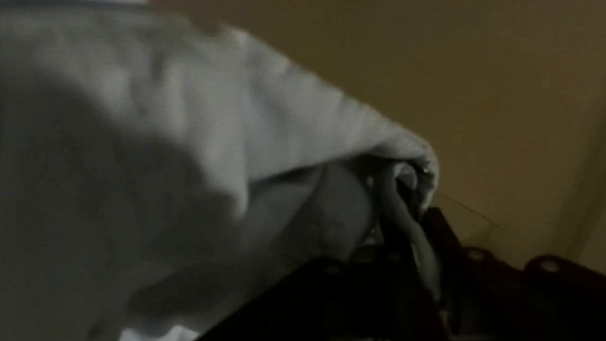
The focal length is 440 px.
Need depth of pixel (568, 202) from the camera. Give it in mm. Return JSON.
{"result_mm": 434}
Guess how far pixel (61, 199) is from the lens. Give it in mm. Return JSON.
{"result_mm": 130}
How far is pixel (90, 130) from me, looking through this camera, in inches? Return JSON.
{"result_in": 5.1}
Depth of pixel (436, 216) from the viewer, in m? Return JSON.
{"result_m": 0.151}
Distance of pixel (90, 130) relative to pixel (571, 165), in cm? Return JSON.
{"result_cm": 43.7}
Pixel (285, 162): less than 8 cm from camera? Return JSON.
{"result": false}
